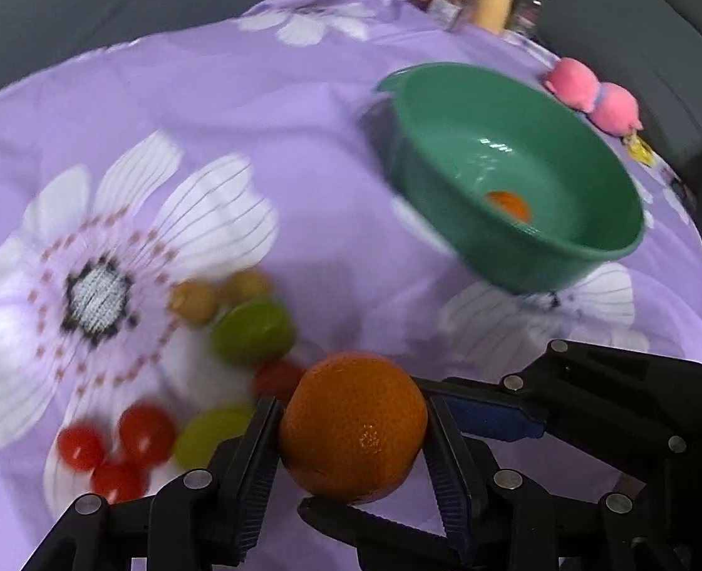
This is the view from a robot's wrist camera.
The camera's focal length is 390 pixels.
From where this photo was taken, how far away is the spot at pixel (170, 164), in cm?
22.8 centimeters.
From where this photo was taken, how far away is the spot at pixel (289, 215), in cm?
23.9 centimeters.
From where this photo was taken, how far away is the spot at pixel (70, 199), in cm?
20.8 centimeters.
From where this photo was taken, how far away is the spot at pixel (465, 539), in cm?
6.3 centimeters.
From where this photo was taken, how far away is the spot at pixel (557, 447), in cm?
18.2 centimeters.
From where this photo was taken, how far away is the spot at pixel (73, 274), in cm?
18.2 centimeters.
